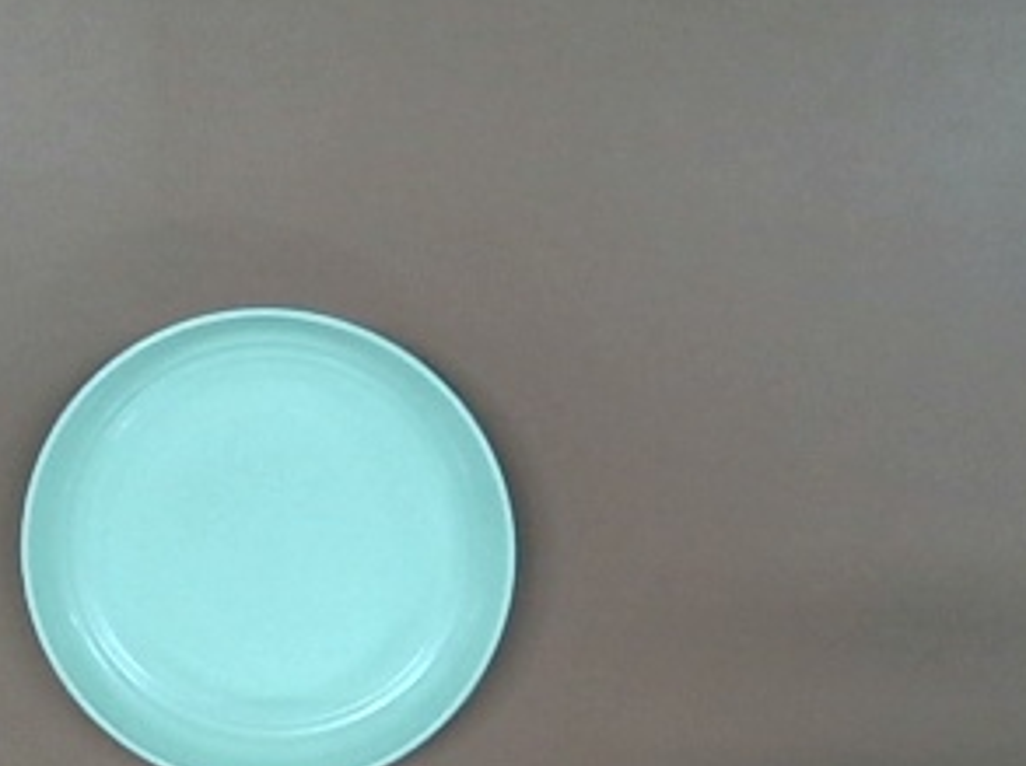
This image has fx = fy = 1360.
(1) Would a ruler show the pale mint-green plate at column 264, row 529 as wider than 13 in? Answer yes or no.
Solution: no
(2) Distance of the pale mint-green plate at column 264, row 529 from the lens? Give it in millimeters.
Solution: Roughly 561 mm from the viewpoint.
